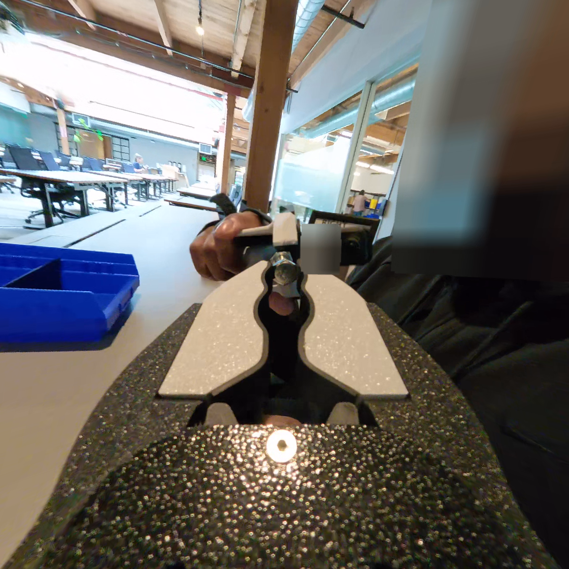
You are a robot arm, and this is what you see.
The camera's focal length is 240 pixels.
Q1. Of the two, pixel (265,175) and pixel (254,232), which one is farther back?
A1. pixel (265,175)

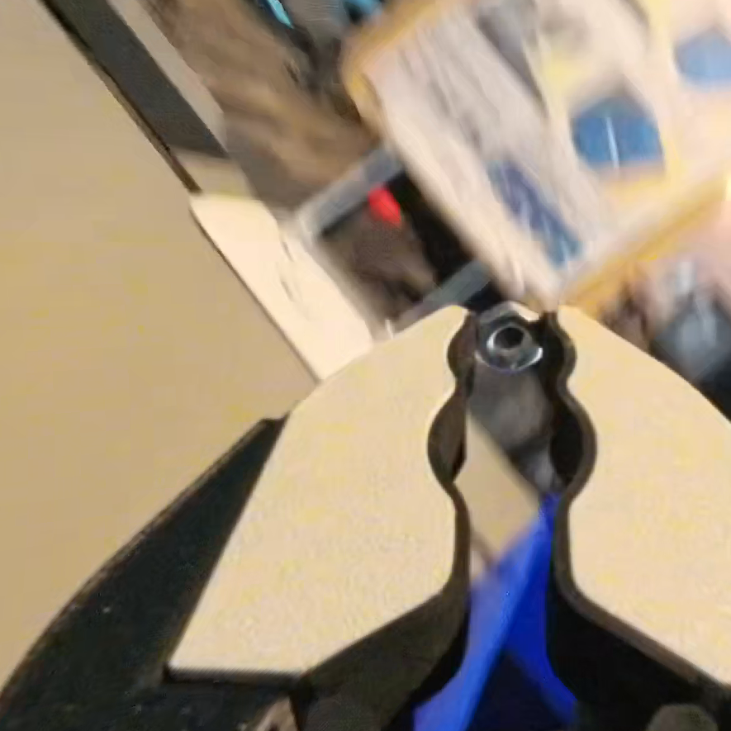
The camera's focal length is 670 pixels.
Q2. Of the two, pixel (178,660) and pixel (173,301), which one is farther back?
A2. pixel (173,301)

